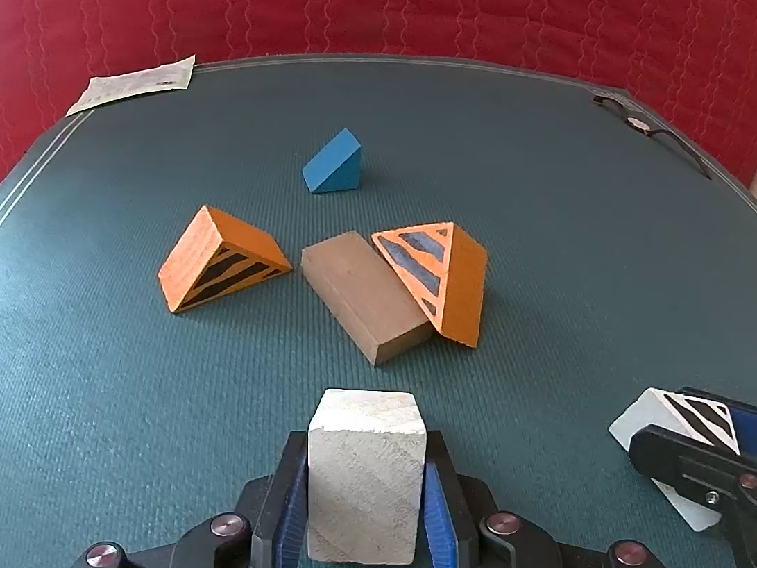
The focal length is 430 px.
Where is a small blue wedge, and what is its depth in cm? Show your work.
Location: (333, 162)
Endpoints: (311, 192), (361, 148)
Size in the image = sqrt((361 - 311)^2 + (192 - 148)^2) = 67 px
True size ≈ 3.6 cm
Depth = focal length * true size / size in the image = 430 * 3.6 / 67 = 23.1 cm
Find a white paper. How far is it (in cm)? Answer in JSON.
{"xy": [135, 84], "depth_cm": 36.6}
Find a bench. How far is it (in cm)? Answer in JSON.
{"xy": [576, 261], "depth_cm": 20.8}
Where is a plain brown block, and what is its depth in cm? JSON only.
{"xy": [364, 296], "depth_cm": 16.1}
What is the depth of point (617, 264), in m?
0.212
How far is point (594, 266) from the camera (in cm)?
20.7
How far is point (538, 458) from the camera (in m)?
0.136
